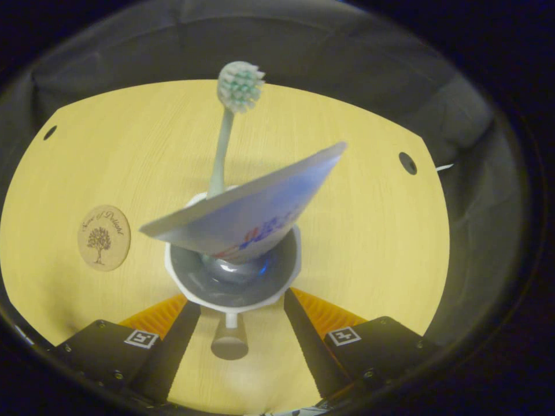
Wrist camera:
Q: distance camera the spot at pixel (199, 185)
Measure in inches. No need to be exact. Return JSON.
A: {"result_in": 8}
Q: Say how far the spot at pixel (216, 101) is from the spot at pixel (143, 299). Measure in inches. No need to be exact. Return JSON.
A: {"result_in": 13}
Q: Looking at this photo, what's the depth of the spot at pixel (107, 200) (inches)? No need to be exact. Return JSON.
A: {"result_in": 6}
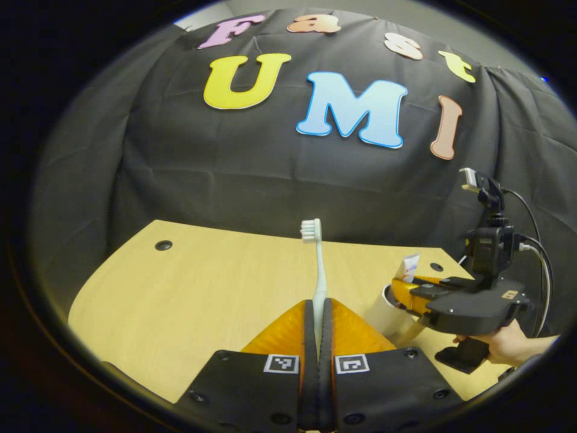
Q: distance camera the spot at pixel (354, 103)
Measure in inches. No need to be exact. Return JSON.
A: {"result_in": 22}
Q: Say how far the spot at pixel (302, 181) is from the spot at pixel (200, 216). Measure in inches. No need to be exact. Return JSON.
A: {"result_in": 18}
Q: Looking at this photo, what's the depth of the spot at pixel (205, 321) (inches)? No need to be exact. Return JSON.
A: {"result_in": 11}
